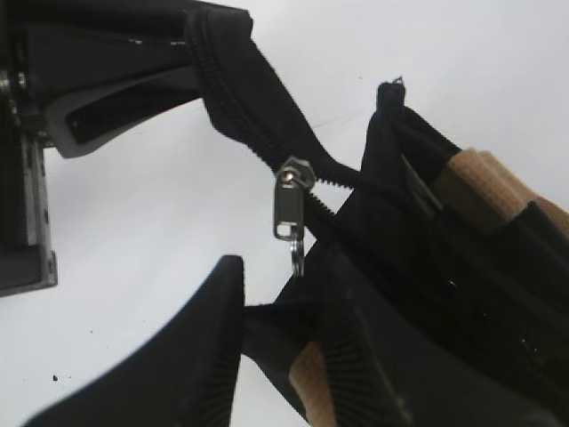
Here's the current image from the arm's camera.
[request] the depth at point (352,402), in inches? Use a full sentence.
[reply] Point (352,402) appears at a camera distance of 3.2in.
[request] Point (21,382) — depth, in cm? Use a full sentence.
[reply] Point (21,382) is at a depth of 33.6cm.
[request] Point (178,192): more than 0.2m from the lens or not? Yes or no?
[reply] yes
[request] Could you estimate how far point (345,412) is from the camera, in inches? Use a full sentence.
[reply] From where the picture was taken, point (345,412) is about 3.5in away.
